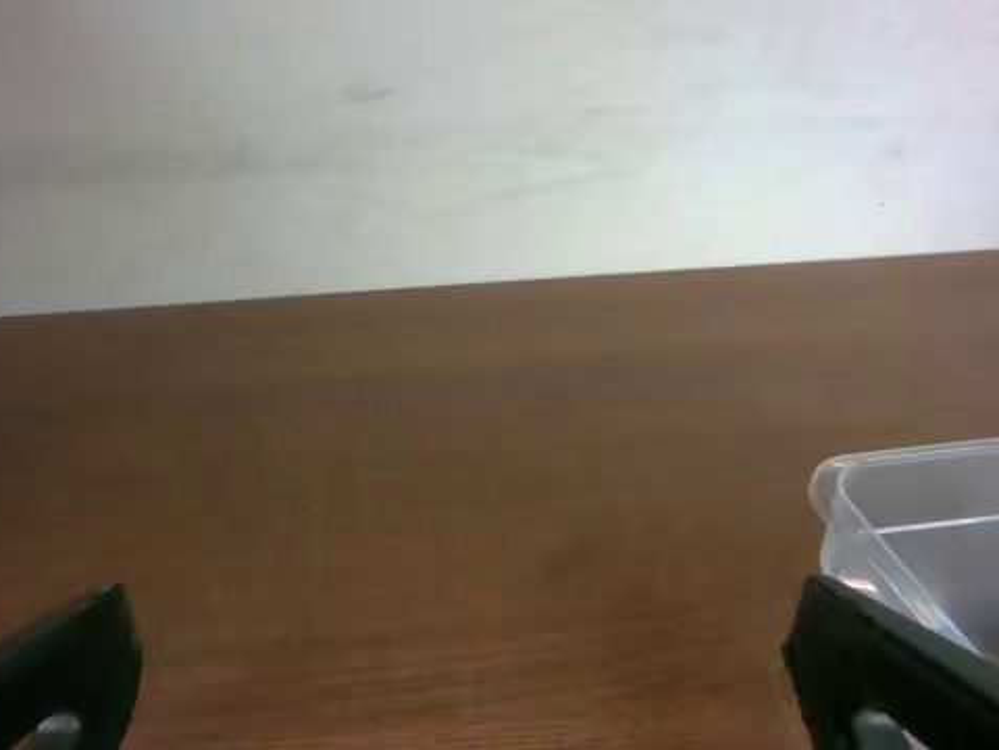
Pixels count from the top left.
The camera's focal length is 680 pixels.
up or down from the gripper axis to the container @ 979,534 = down
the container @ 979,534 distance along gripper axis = 13.6 cm
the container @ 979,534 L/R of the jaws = right
